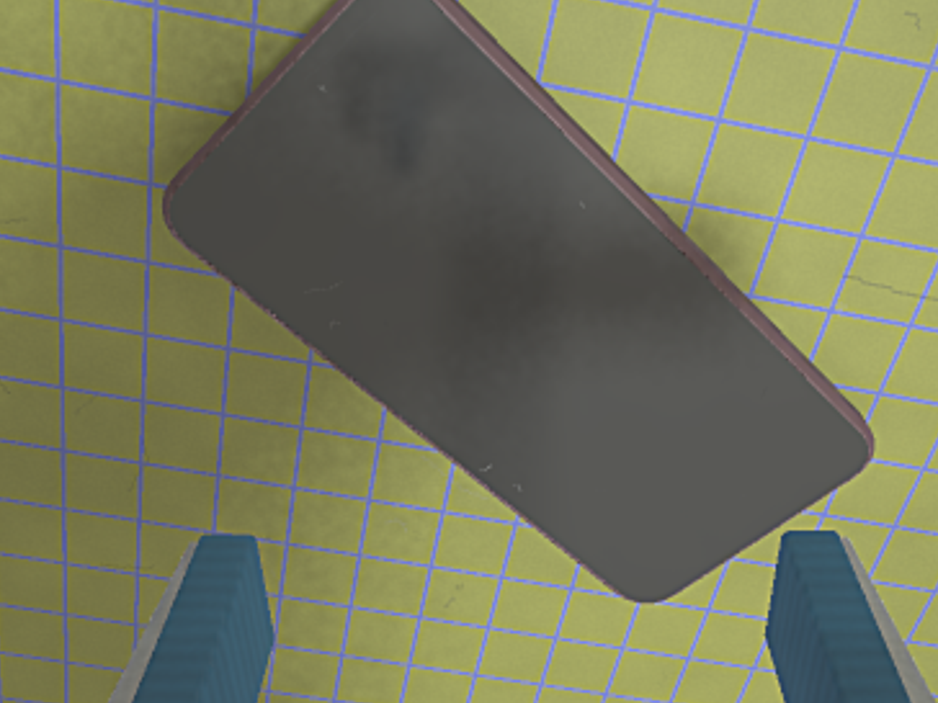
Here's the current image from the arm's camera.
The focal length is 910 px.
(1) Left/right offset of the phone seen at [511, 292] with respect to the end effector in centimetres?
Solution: left 0.1 centimeters
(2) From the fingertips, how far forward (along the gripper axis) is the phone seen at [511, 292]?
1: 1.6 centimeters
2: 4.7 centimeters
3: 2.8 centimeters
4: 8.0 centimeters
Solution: 4
